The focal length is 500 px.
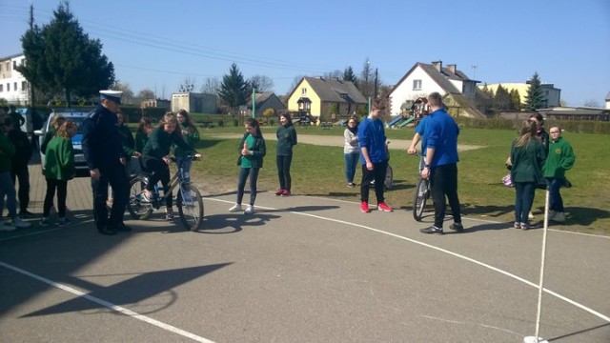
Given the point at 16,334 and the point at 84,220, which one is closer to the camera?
the point at 16,334

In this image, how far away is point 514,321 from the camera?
4.68 meters

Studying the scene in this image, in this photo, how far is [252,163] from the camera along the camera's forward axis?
31.0ft

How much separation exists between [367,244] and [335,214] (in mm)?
2125

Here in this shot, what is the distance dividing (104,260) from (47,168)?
256 centimetres

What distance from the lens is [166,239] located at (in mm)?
7359

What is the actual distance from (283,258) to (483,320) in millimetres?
2646

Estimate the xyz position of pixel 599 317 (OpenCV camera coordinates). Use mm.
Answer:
(2820, 1403, 4840)

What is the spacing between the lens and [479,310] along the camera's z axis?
16.1 ft

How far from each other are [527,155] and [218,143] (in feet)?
68.3

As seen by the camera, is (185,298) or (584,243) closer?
(185,298)

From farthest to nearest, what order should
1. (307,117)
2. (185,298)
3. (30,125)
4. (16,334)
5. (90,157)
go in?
(307,117), (30,125), (90,157), (185,298), (16,334)

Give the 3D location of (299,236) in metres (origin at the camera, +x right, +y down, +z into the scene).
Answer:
(-0.08, 0.99, 7.64)

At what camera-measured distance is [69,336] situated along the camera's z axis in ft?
13.6

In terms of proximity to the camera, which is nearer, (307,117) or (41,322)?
(41,322)

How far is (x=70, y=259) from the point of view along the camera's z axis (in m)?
6.29

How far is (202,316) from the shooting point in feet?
15.1

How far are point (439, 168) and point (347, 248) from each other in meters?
2.07

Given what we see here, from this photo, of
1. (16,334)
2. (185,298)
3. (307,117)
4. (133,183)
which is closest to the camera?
(16,334)

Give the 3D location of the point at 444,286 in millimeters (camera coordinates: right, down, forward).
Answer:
(1540, 1267, 5566)

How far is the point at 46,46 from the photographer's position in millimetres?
46406

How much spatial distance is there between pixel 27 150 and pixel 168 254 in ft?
14.0

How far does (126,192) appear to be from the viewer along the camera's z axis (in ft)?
25.3
